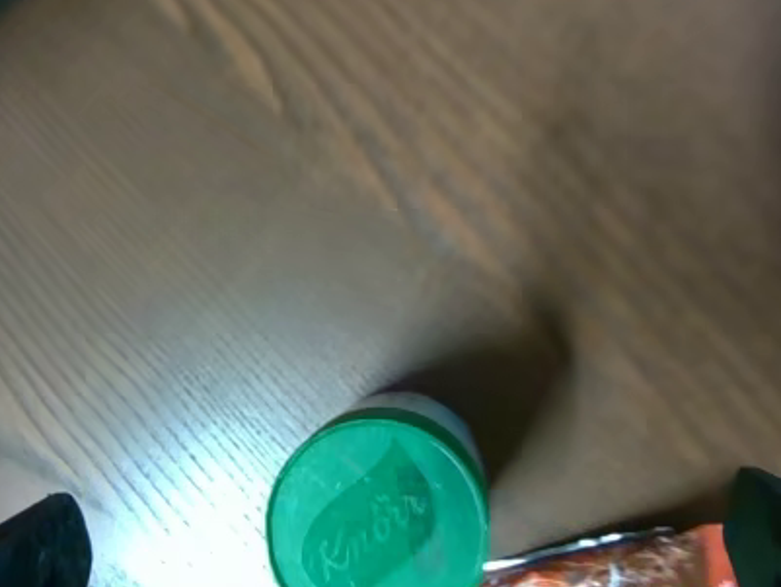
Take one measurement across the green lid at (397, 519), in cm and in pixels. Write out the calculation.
Real size ≈ 6.5 cm
Opposite edges: (267, 531), (488, 511)
Size in pixels = √((488 - 267)² + (531 - 511)²) = 222 px
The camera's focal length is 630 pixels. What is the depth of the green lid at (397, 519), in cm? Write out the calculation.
Depth = focal length × real size / size in pixels = 630 × 6.5 / 222 = 18.4 cm
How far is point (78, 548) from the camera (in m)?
0.089
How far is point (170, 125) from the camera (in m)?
0.281
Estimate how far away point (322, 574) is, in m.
0.182
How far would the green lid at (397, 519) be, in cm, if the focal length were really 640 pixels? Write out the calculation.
Depth = focal length × real size / size in pixels = 640 × 6.5 / 222 = 18.7 cm
